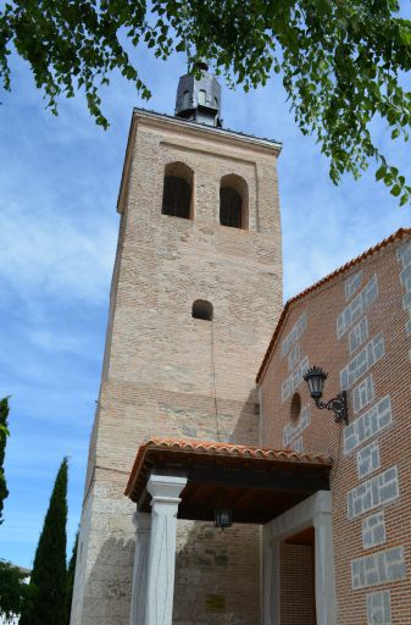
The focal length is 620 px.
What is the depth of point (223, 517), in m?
8.91
